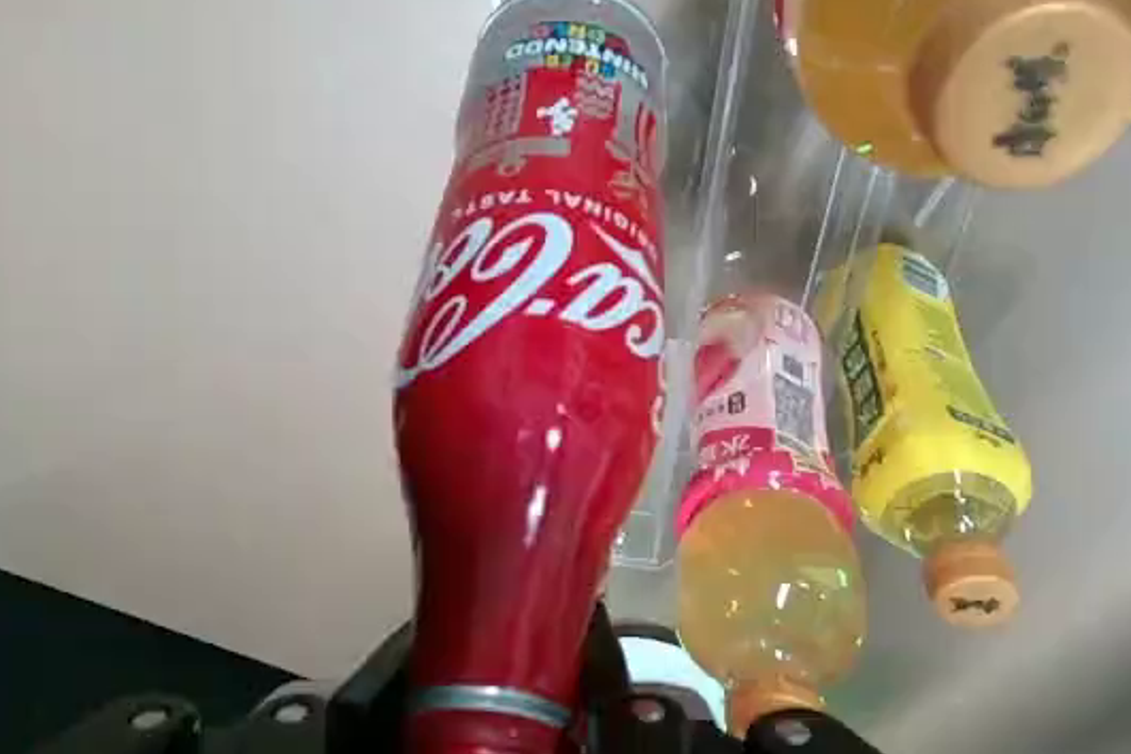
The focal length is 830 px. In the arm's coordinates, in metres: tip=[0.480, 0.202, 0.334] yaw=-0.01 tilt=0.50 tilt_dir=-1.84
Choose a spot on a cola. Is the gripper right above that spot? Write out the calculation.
Cola: pixel (529, 429)
Where the gripper would land: (639, 100)
Gap right in the picture ~ 0.003 m
Gap up in the picture ~ 0.047 m (measured parallel to the ground, though from here the point appears below the landing spot)
Picture right, in the arm's axes = (cos(yaw), sin(yaw)) = (cos(-0.01), sin(-0.01)) = (1.000, -0.010)
Picture up, in the arm's axes = (-sin(yaw), cos(yaw)) = (0.010, 1.000)
Move = gap right * picture right + gap up * picture up = 0.003 * (1.000, -0.010) + 0.047 * (0.010, 1.000) = (0.003, 0.047) m
Goal = tip + move = (0.480, 0.202) + (0.003, 0.047) = (0.483, 0.249) m
Length of the move = sqrt(0.003**2 + 0.047**2) = 0.047 m
Lined up (within 0.02 m)? 0.047 >= 0.02, so no
